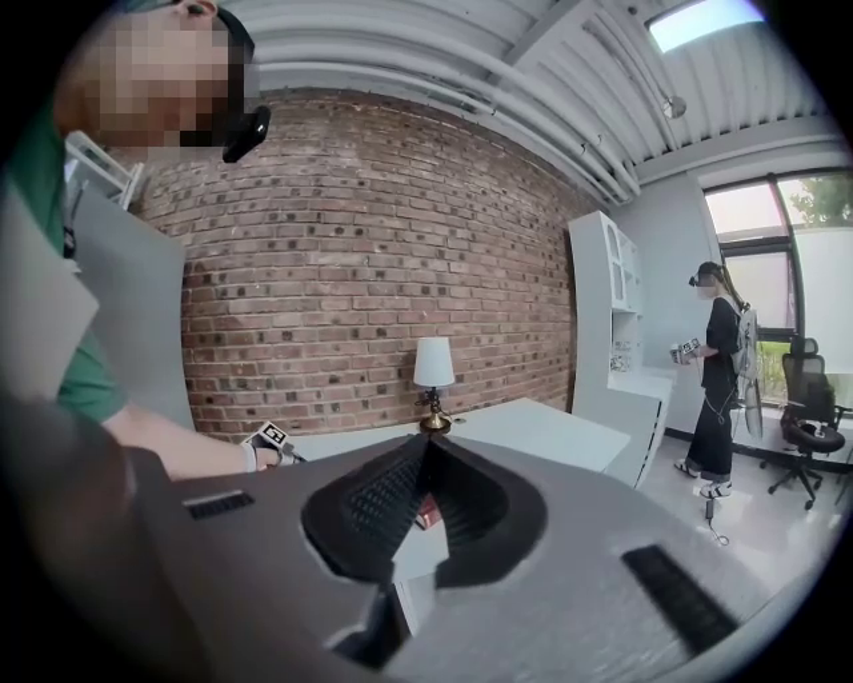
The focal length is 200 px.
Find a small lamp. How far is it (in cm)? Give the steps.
Pixel: (433, 366)
Edge pixels: (417, 384), (451, 384)
Size in pixels = 451 − 417 = 34 px
Real size ≈ 12.0 cm
Distance = focal length × real size ÷ size in pixels = 200 × 12.0 ÷ 34 = 70.6 cm
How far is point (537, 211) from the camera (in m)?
1.134
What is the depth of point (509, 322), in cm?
104.2
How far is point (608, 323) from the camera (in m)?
0.992
